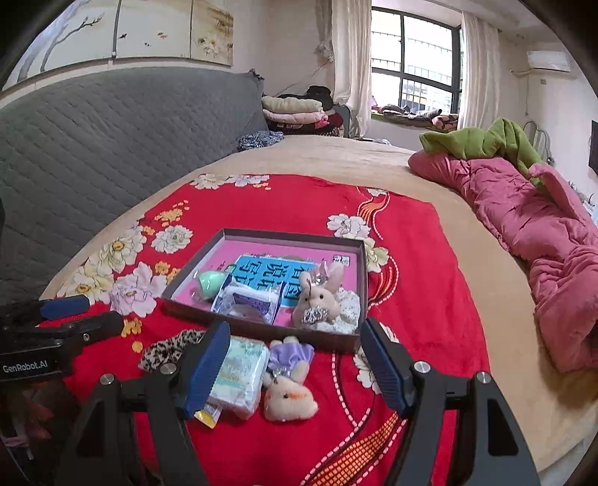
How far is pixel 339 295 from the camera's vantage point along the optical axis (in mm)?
319

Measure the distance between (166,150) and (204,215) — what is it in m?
0.507

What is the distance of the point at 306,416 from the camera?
199 mm

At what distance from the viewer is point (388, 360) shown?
0.082m

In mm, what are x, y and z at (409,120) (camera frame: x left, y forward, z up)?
(-1378, 2184, 1731)

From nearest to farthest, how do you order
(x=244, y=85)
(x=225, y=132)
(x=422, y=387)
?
(x=422, y=387), (x=225, y=132), (x=244, y=85)

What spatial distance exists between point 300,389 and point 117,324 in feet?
0.606

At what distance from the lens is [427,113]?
2117mm

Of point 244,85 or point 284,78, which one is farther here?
point 284,78

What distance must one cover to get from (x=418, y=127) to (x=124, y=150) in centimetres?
294.9

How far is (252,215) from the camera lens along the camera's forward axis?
0.571 metres

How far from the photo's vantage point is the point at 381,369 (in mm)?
86

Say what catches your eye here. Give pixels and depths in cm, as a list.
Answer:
- purple-dressed plush bunny (290, 389): 21.4 cm
- shallow brown cardboard tray (262, 331): 28.4 cm

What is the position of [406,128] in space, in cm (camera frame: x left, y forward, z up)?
(-135.4, 225.3, 164.9)

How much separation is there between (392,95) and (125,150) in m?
3.484

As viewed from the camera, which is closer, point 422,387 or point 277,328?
point 422,387

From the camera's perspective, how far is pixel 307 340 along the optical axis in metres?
0.278

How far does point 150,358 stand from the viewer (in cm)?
22.3
